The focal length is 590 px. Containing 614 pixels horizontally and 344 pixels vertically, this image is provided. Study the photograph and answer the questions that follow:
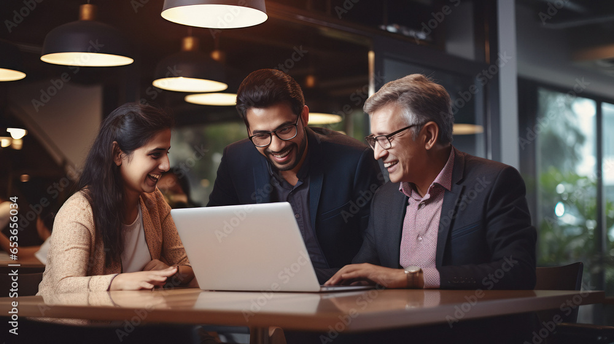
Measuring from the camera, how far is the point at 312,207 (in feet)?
8.49

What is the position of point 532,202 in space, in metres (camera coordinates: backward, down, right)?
(-5.31, 0.28, 2.04)

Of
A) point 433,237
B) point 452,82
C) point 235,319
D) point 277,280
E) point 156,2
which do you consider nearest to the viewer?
point 235,319

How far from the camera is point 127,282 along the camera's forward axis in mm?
1909

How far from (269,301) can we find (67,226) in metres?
1.01

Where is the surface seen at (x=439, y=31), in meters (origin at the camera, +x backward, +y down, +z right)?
(-5.25, -1.25, 1.19)

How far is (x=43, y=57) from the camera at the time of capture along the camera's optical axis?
124 inches

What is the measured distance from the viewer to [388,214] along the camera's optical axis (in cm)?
221

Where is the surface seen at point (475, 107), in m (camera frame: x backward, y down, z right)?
(-5.32, -0.59, 1.53)

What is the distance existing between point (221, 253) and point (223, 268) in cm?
6

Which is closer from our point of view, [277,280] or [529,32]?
[277,280]

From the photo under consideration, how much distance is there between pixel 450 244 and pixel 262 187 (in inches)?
38.2

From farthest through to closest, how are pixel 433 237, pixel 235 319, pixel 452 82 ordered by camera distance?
pixel 452 82 → pixel 433 237 → pixel 235 319

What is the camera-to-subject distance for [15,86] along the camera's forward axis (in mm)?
3572

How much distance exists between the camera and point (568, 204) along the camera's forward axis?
5125mm

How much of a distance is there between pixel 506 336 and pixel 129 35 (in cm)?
334

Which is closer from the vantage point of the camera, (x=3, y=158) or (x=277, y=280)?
(x=277, y=280)

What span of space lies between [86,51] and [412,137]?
1.74 metres

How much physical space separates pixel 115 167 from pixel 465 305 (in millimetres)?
1562

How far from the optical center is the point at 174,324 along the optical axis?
4.44 feet

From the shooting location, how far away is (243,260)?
1.73m

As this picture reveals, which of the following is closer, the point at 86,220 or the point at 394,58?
the point at 86,220

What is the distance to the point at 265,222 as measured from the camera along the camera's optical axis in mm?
1621
